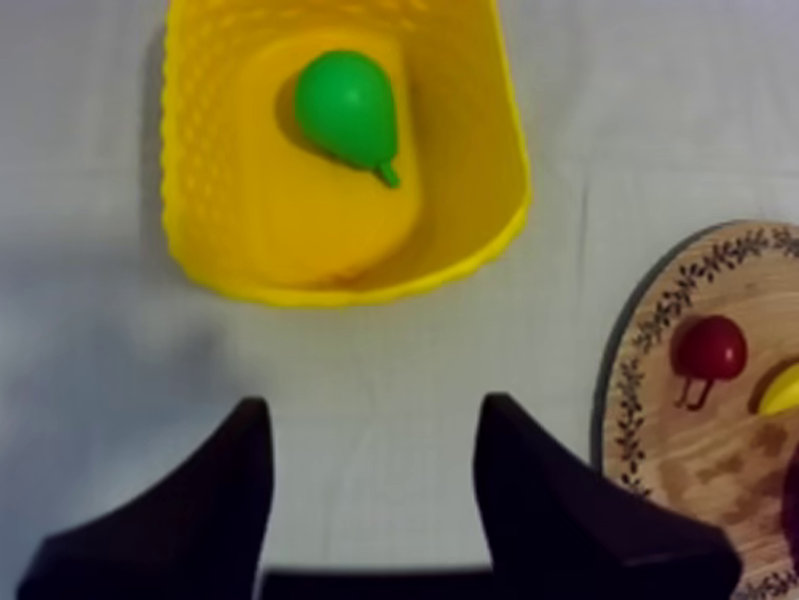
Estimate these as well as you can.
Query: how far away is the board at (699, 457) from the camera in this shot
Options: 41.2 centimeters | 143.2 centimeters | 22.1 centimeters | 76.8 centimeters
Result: 41.2 centimeters
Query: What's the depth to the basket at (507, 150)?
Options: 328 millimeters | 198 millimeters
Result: 328 millimeters
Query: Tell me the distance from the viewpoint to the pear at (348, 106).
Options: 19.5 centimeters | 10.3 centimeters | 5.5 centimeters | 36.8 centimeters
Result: 36.8 centimeters
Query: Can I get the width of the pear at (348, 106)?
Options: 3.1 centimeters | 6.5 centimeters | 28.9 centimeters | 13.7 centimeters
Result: 6.5 centimeters
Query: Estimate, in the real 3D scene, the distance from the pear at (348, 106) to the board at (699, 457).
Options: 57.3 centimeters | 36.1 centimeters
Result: 36.1 centimeters
